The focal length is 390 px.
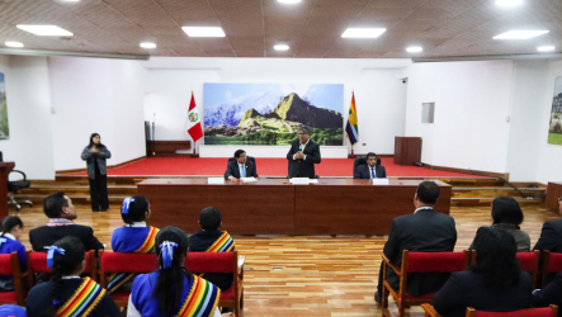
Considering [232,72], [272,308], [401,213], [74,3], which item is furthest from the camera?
[232,72]

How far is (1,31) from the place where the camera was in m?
6.49

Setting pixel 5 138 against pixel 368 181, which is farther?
pixel 5 138

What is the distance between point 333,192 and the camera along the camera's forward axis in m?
5.80

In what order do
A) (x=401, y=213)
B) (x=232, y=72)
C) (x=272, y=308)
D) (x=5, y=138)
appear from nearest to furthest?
(x=272, y=308), (x=401, y=213), (x=5, y=138), (x=232, y=72)

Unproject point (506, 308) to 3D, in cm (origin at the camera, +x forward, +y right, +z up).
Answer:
(204, 123, -82)

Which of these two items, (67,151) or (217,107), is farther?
(217,107)

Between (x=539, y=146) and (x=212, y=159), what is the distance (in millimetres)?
9311

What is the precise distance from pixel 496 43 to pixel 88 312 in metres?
7.56

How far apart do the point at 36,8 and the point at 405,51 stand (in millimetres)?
6263

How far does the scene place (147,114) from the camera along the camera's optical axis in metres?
13.3

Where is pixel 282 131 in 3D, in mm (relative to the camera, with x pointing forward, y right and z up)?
(13051, 62, 888)

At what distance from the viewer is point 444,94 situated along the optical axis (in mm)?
10531

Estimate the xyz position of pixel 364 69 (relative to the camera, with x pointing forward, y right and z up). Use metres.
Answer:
(12.98, 2.79, 2.95)

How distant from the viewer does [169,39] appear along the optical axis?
7040mm

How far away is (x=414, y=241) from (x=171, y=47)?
637cm

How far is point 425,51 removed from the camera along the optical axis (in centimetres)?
795

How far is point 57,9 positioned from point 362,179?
4.82 metres

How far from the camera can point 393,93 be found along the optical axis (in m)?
13.1

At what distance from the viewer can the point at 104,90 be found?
10174 mm

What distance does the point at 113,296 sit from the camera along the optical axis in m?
2.96

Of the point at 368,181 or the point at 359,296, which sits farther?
the point at 368,181

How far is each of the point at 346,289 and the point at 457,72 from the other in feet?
26.6
